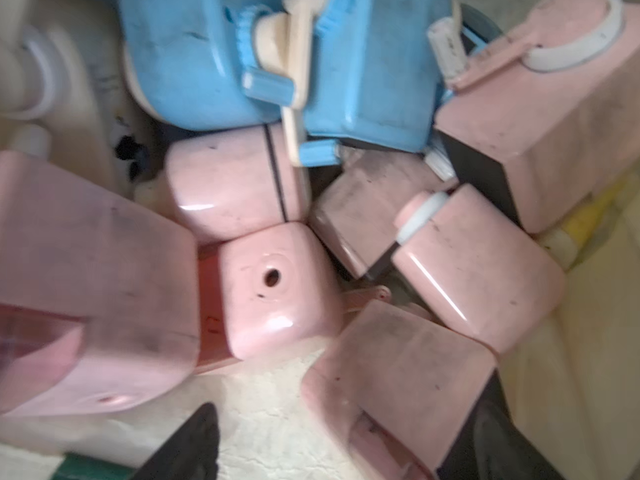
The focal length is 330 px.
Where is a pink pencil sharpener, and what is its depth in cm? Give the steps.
Location: (38, 314)
Edges: (30, 157), (31, 415)
Span in pixels = √((31 - 30)² + (415 - 157)²) = 258 px
True span ≈ 7.7 cm
Depth = focal length × true span / span in pixels = 330 × 7.7 / 258 = 9.8 cm
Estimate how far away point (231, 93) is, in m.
0.137
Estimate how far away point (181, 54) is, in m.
0.134
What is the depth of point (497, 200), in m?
0.155
